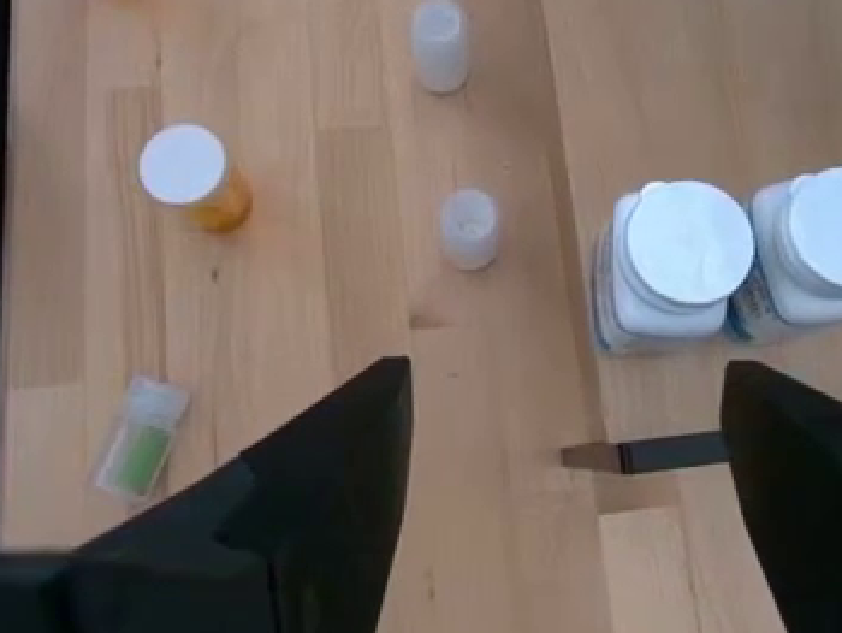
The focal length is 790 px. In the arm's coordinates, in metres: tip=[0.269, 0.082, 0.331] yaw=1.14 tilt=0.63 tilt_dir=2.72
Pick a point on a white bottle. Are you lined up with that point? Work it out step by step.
White bottle: pixel (831, 215)
Going straight down, the gripper lands at: (518, 461)
Error right in the picture ≈ 0.092 m
Error up in the picture ≈ 0.069 m
Picture right, in the arm's axes = (cos(yaw), sin(yaw)) = (cos(1.14), sin(1.14)) = (0.418, 0.909)
Picture up, in the arm's axes = (-sin(yaw), cos(yaw)) = (-0.909, 0.418)
Move = error right × picture right + error up × picture up = 0.092 × (0.418, 0.909) + 0.069 × (-0.909, 0.418) = (-0.024, 0.112) m
Target = tip + move = (0.269, 0.082) + (-0.024, 0.112) = (0.245, 0.194) m
Distance to move = √((-0.024)² + 0.112²) = 0.115 m
Lined up (within 0.02 m)? 0.115 ≥ 0.02, so no
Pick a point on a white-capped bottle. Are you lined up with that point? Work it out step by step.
White-capped bottle: pixel (677, 239)
Going straight down, the gripper lands at: (518, 461)
Error right in the picture ≈ 0.043 m
Error up in the picture ≈ 0.059 m
Picture right, in the arm's axes = (cos(yaw), sin(yaw)) = (cos(1.14), sin(1.14)) = (0.418, 0.909)
Picture up, in the arm's axes = (-sin(yaw), cos(yaw)) = (-0.909, 0.418)
Move = error right × picture right + error up × picture up = 0.043 × (0.418, 0.909) + 0.059 × (-0.909, 0.418) = (-0.036, 0.064) m
Target = tip + move = (0.269, 0.082) + (-0.036, 0.064) = (0.233, 0.146) m
Distance to move = √((-0.036)² + 0.064²) = 0.073 m
Lined up (within 0.02 m)? 0.073 ≥ 0.02, so no
